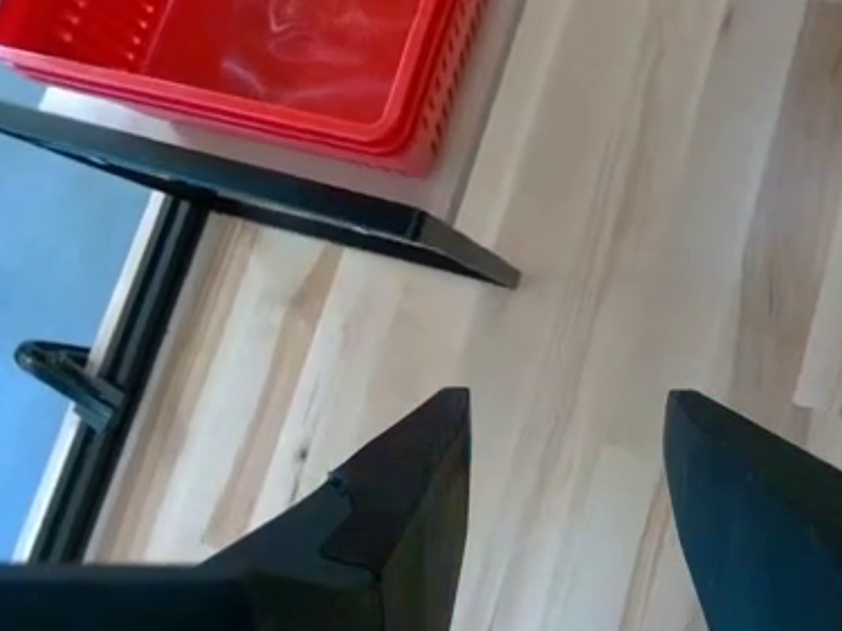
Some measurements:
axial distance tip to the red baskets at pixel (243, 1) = 23 centimeters
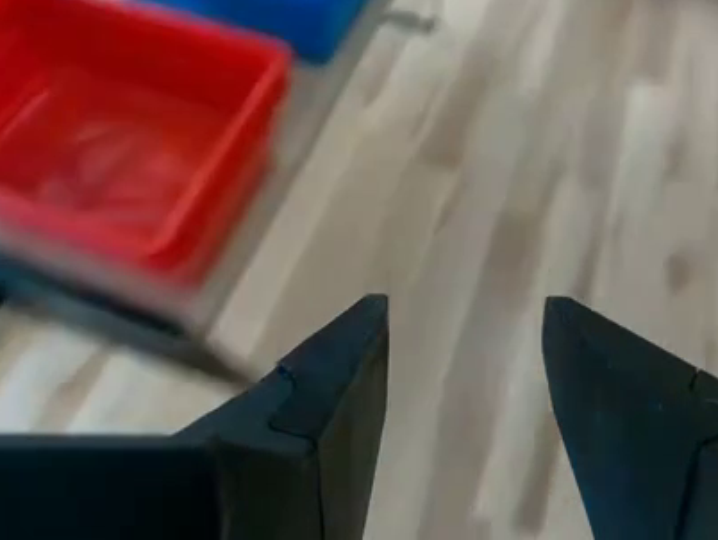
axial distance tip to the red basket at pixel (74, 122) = 22 centimeters
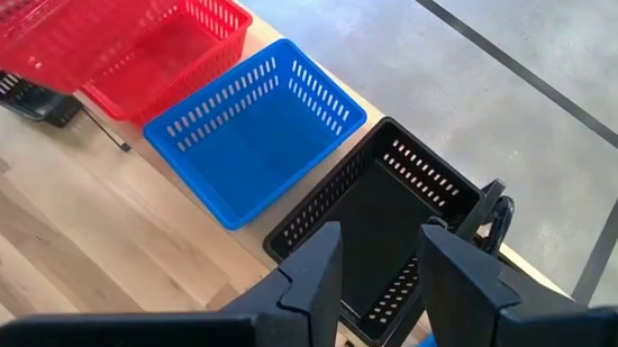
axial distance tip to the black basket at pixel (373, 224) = 21 centimeters
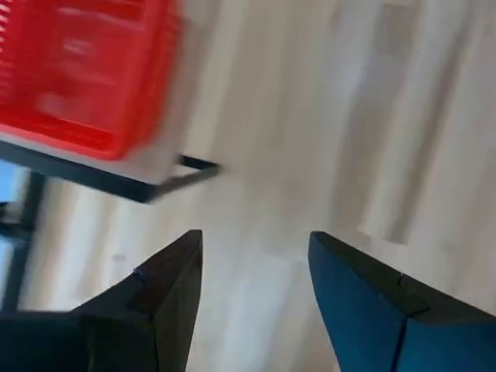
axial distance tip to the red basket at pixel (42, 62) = 16 centimeters
